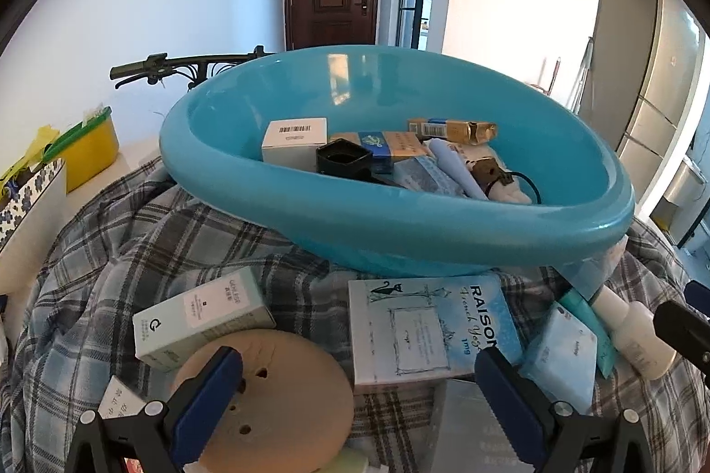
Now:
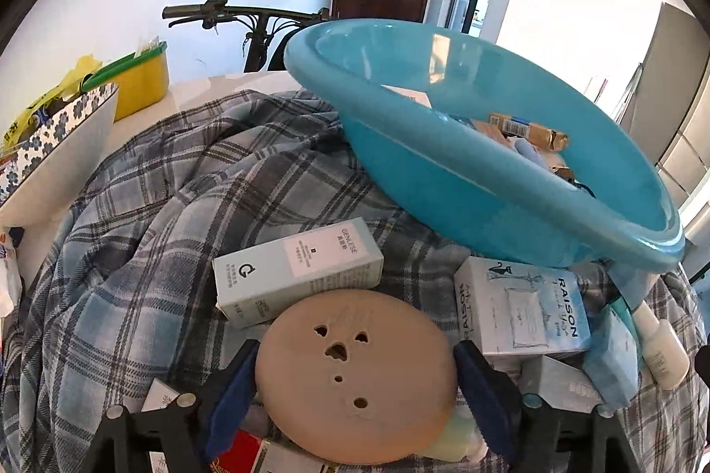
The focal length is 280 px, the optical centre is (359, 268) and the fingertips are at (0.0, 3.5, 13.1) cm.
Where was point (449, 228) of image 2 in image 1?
[333, 255]
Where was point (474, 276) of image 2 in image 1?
[351, 302]
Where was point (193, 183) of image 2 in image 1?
[123, 247]
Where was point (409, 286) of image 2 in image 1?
[300, 320]
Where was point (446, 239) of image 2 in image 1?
[333, 266]
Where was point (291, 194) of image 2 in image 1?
[194, 247]
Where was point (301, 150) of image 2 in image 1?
[197, 205]
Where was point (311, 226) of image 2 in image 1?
[218, 271]
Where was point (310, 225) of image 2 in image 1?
[218, 270]
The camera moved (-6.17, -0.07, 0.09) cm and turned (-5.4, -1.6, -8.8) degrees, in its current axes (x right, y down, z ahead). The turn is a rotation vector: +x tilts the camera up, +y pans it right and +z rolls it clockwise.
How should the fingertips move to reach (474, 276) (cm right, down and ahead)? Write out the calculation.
In image 1: (351, 302)
Lens distortion: small
Corrected for the turn = (351, 302) rotated by (5.4, 1.6, 8.8) degrees = (356, 275)
Disparity in x = 356 - 474 = -118 px
Pixels from centre = 356 - 359 = -3 px
Depth = (focal length * move right - pixels from centre * move ahead) / disparity = (280 * (-6.17) - (-3) * 0.09) / (-118) = (-1727.6 - (-0.27)) / (-118) = -1727.33 / (-118) = 14.6 cm
Right of the camera ~ 6.4 cm
Down from the camera ~ 0.5 cm
From the fingertips = (right, down, depth) - fingertips = (6.4, 0.5, 14.6) - (0.0, 3.5, 13.1) = (6.4, -3.0, 1.5) cm
If I closed now, would that point be between the fingertips? no
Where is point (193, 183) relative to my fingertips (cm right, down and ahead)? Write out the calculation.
In image 1: (123, 247)
Lens distortion: too large to triangulate
Estimated depth ~ 16.4 cm
Right of the camera ~ -11.6 cm
Down from the camera ~ -5.9 cm
From the fingertips = (right, down, depth) - fingertips = (-11.6, -5.9, 16.4) - (0.0, 3.5, 13.1) = (-11.6, -9.4, 3.3) cm
If I closed now, would that point be between the fingertips? no
